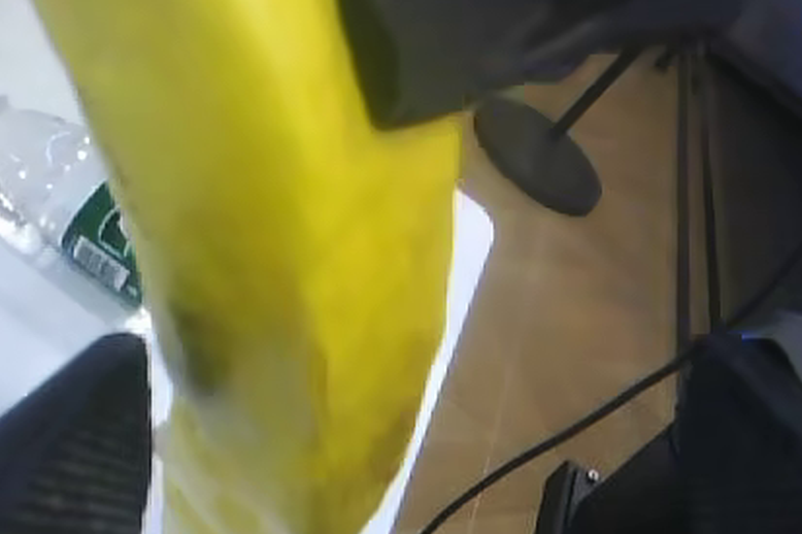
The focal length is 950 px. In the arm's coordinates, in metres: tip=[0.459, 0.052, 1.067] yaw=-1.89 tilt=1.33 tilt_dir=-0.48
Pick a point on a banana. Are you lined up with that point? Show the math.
Banana: pixel (228, 142)
Going straight down, the gripper lands at: (377, 439)
Offset right in the picture ≈ -0.039 m
Offset up in the picture ≈ 0.002 m
Picture right, in the arm's axes = (cos(yaw), sin(yaw)) = (cos(-1.89), sin(-1.89)) = (-0.314, -0.949)
Picture up, in the arm's axes = (-sin(yaw), cos(yaw)) = (0.949, -0.314)
Move = offset right * picture right + offset up * picture up = -0.039 * (-0.314, -0.949) + 0.002 * (0.949, -0.314) = (0.014, 0.036) m
Target = tip + move = (0.459, 0.052) + (0.014, 0.036) = (0.473, 0.088) m
Distance to move = sqrt(0.014^2 + 0.036^2) = 0.039 m
Lined up (within 0.02 m)? 0.039 >= 0.02, so no
